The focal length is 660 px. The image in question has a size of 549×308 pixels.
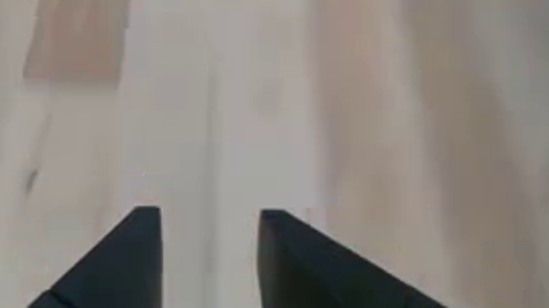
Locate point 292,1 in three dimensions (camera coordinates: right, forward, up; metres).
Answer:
(0.008, 0.342, 0.078)

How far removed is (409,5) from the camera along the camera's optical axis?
0.348 m

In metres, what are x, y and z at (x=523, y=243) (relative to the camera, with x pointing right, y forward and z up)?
(0.095, 0.284, -0.035)

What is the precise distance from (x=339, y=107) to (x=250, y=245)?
0.265 ft

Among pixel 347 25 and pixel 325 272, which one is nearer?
pixel 325 272

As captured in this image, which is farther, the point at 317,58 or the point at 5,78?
the point at 317,58

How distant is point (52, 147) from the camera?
0.913ft

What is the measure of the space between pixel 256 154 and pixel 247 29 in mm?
72

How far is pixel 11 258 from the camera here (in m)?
0.249

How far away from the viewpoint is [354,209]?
11.11 inches

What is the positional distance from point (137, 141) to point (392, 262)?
0.376ft

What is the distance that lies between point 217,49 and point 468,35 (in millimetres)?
122

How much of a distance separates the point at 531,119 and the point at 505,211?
0.168ft

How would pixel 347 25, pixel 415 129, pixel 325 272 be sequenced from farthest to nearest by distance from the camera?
pixel 347 25 > pixel 415 129 > pixel 325 272

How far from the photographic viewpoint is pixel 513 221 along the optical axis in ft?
0.950

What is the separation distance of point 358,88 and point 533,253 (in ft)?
0.321

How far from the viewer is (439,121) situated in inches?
12.27

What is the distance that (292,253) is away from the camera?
3.52 inches

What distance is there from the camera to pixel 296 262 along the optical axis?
0.087 meters

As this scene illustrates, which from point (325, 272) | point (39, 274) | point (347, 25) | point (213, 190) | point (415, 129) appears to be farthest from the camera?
point (347, 25)

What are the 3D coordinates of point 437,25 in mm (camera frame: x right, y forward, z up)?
(78, 343, 63)

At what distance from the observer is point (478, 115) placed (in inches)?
12.46

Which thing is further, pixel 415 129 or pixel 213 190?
pixel 415 129
